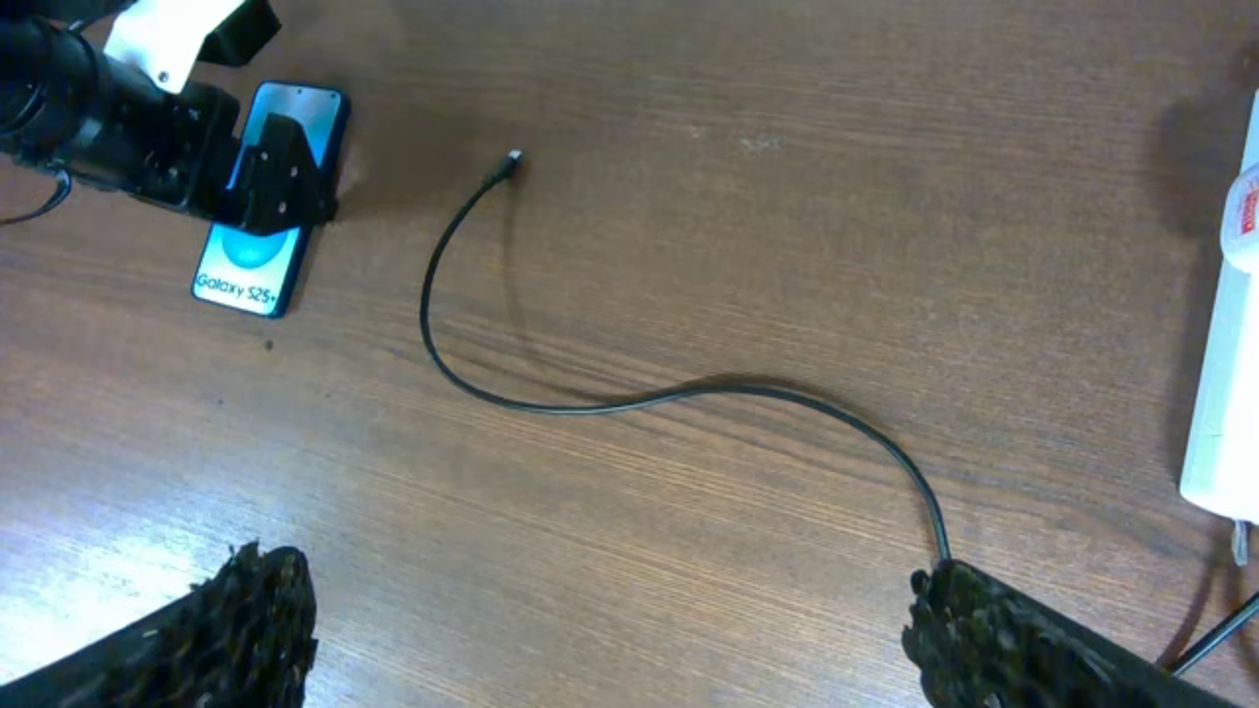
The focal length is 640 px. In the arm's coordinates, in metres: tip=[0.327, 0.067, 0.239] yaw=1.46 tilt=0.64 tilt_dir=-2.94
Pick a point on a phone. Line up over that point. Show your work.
Phone: pixel (250, 264)
Where the gripper would land: (730, 502)
Offset right in the picture ≈ -0.309 m
Offset up in the picture ≈ 0.147 m
Picture right, in the arm's axes = (cos(yaw), sin(yaw)) = (cos(1.46), sin(1.46)) = (0.111, 0.994)
Picture up, in the arm's axes = (-sin(yaw), cos(yaw)) = (-0.994, 0.111)
Move = offset right · picture right + offset up · picture up = -0.309 · (0.111, 0.994) + 0.147 · (-0.994, 0.111) = (-0.180, -0.291) m
Goal = tip + move = (0.327, 0.067) + (-0.180, -0.291) = (0.147, -0.224) m
Distance to move = √((-0.180)² + (-0.291)²) = 0.342 m
Lined up before moving (within 0.02 m)? 0.342 ≥ 0.02, so no
